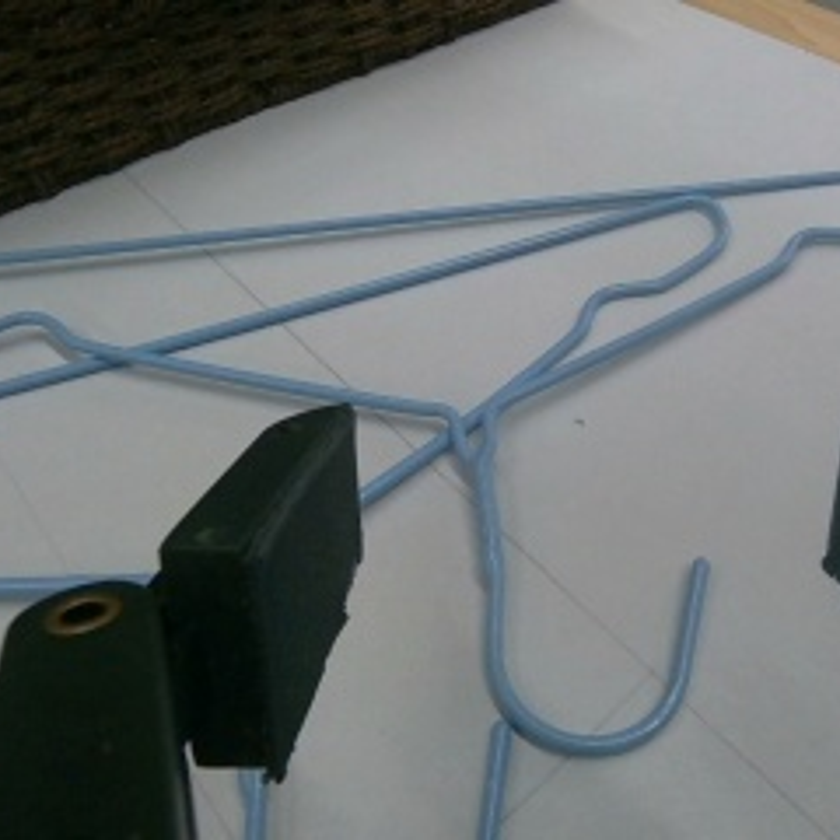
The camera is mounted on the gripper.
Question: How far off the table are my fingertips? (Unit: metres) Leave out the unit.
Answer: 0.09

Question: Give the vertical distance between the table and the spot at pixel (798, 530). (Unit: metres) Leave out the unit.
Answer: 0.00

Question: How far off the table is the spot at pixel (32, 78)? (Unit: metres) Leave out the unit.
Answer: 0.04

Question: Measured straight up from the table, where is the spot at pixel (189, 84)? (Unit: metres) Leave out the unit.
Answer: 0.02

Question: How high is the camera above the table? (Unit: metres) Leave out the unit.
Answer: 0.18

